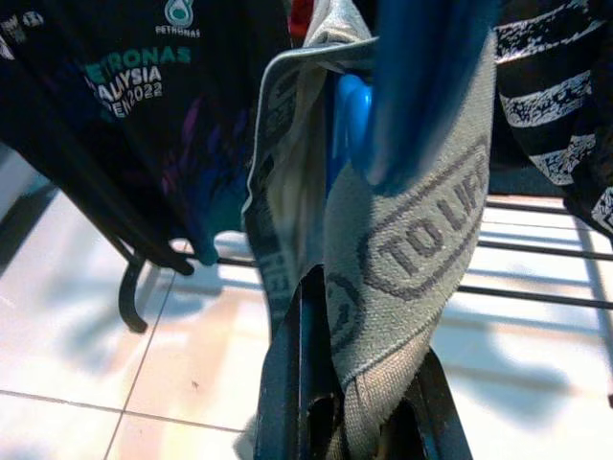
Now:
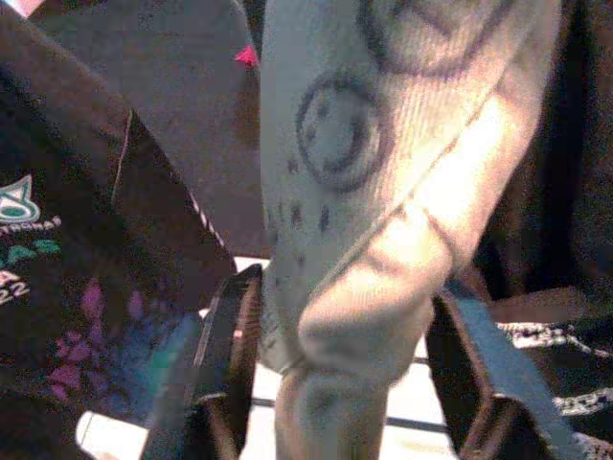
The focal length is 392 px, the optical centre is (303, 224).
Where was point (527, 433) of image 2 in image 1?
on the gripper
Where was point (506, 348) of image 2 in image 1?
on the gripper
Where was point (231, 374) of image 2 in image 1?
on the gripper
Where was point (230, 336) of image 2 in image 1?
on the gripper
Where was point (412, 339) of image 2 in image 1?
on the gripper
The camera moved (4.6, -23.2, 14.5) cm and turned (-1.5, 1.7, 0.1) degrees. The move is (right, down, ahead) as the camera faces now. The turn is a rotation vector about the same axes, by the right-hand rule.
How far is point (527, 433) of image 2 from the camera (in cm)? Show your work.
In image 1: it moves with the camera, so can't triangulate
Depth by eye ≈ 6.3 cm
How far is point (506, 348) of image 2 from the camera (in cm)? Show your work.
In image 1: it moves with the camera, so can't triangulate
Depth by eye ≈ 7.3 cm
